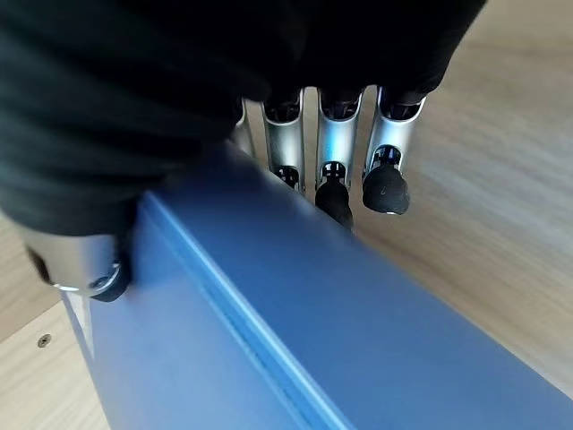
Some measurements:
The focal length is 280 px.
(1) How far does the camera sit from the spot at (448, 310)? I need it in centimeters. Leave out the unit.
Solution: 8.9
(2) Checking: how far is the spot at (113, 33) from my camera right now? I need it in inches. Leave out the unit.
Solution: 1.7
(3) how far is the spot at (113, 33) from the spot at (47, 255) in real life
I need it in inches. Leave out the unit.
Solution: 2.5
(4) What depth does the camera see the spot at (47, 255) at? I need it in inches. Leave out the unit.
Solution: 3.1
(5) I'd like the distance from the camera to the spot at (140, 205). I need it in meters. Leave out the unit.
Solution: 0.081
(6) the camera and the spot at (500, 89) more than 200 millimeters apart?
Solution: no
